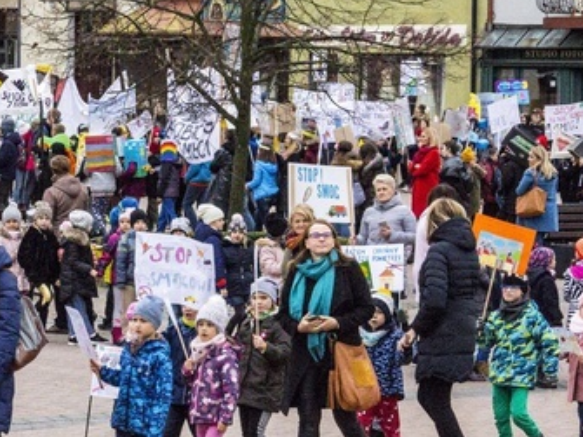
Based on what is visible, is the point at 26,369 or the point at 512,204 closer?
the point at 26,369

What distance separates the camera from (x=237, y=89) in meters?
27.3

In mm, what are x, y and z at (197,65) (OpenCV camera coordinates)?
(-1105, -1801, 27085)

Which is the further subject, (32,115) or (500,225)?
(32,115)

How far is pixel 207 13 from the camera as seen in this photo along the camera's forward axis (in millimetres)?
39124

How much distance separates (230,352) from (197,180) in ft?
53.5

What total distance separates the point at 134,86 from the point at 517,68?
2450 cm

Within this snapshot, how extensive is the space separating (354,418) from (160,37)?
629 inches

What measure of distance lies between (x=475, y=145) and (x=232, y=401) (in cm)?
2174

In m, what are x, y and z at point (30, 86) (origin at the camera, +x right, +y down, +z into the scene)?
(-3.93, -1.99, 34.61)

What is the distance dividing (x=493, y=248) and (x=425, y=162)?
32.9ft

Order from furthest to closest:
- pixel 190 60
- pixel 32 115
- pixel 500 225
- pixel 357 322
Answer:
pixel 32 115, pixel 190 60, pixel 500 225, pixel 357 322

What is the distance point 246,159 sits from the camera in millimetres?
26339

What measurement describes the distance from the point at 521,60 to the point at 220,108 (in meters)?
27.3

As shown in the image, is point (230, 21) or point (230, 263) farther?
point (230, 21)

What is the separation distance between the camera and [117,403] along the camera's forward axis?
13079 mm

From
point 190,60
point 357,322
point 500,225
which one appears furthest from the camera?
point 190,60

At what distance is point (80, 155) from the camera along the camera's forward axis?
1205 inches

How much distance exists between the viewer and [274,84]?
3157 centimetres

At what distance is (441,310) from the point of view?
14130mm

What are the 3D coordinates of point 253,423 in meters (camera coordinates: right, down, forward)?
(-0.23, 1.26, 14.13)

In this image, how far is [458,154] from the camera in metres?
31.0

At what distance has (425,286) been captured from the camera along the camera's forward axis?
1413cm
